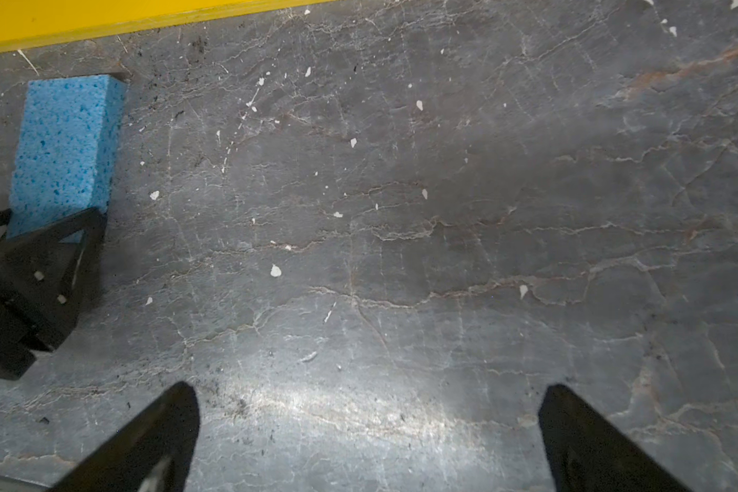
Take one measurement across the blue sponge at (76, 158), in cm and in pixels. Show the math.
True size ≈ 7.7 cm
Opposite edges: (17, 150), (113, 164)
Size in the image = √((113 - 17)² + (164 - 150)²) = 97 px
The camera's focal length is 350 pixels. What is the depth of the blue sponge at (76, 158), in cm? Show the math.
Distance = focal length × true size / size in the image = 350 × 7.7 / 97 = 27.8 cm
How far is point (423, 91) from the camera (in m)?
0.24
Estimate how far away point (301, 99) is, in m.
0.25
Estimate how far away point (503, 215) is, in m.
0.22
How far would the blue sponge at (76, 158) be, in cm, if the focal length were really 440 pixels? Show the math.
Distance = focal length × true size / size in the image = 440 × 7.7 / 97 = 34.9 cm
